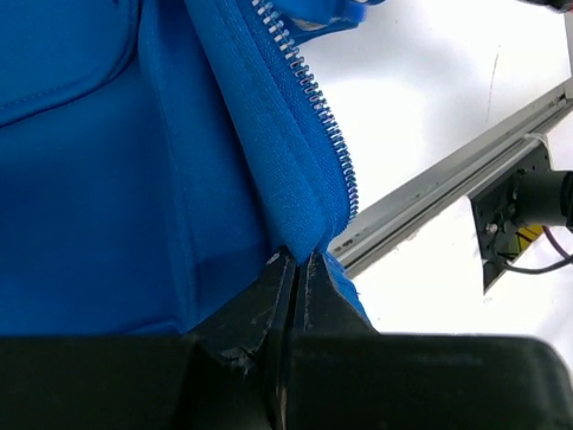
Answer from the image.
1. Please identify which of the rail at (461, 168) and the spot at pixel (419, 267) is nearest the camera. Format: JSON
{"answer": "spot at pixel (419, 267)"}
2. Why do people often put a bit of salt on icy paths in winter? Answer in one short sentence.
Salt lowers the freezing point of water, which helps the ice melt.
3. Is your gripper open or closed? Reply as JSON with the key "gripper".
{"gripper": "closed"}
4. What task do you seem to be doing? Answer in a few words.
Handling a blue zippered garment
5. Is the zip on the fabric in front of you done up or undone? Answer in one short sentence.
The zip is undone, with its row of teeth exposed along the edge.
